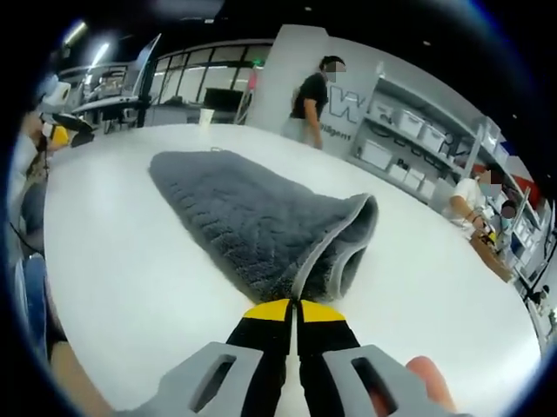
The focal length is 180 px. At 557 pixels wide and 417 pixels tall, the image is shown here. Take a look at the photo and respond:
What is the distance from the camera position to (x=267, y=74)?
2197 mm

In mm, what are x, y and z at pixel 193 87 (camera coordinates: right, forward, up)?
(-2276, 3135, 3096)

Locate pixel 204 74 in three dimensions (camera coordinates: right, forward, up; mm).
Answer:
(-1957, 2939, 3288)

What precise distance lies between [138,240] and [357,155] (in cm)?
246.8

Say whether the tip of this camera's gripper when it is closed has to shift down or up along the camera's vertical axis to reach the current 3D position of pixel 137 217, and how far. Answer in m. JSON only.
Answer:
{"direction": "up", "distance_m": 0.055}

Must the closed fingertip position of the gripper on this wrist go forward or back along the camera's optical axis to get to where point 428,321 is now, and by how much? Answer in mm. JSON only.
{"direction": "forward", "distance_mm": 24}

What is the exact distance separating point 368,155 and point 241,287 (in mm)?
2351

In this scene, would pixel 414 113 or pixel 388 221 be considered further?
pixel 414 113

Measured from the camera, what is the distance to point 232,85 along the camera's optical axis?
9.570 ft

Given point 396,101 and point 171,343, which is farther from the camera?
point 396,101

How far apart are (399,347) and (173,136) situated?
70.2 centimetres

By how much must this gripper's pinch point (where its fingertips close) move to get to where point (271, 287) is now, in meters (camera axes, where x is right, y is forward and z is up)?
(-0.025, 0.006, 0.001)

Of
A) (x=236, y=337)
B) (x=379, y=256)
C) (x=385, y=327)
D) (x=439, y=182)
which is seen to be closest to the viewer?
(x=236, y=337)

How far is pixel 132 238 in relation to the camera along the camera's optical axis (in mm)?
131

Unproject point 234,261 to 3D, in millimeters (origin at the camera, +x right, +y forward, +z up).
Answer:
(-47, 151, -39)

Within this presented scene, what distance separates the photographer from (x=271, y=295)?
0.424 ft

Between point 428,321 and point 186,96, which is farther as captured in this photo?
point 186,96

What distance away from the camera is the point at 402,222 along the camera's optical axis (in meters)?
0.43

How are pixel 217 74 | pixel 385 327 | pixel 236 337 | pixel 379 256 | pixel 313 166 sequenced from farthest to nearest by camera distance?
pixel 217 74, pixel 313 166, pixel 379 256, pixel 385 327, pixel 236 337

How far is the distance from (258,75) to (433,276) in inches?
123.37

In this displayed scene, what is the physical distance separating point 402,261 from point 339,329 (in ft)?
0.81

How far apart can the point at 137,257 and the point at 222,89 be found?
3.64 m

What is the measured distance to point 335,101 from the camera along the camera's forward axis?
2.25m

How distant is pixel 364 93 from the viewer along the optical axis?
81.00 inches

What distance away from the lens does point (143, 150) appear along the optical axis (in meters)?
0.31

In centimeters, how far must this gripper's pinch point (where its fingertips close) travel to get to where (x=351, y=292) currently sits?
7.3

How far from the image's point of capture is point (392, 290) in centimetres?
18.9
